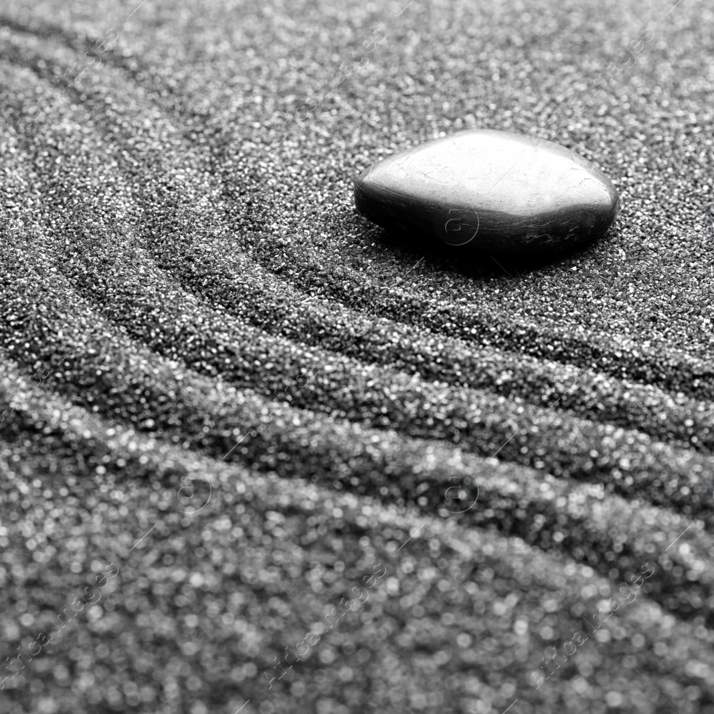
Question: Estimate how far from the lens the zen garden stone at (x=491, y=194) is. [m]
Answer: 0.27 meters or so.

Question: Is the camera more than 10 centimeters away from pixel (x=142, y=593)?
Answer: yes

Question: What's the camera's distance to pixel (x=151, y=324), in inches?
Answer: 10 inches.

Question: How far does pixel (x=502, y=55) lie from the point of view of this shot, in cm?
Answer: It's 33 centimeters away.

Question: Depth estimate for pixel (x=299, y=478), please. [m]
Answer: Depth: 0.24 meters.

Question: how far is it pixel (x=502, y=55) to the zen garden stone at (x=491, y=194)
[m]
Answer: Best guess: 0.07 meters.

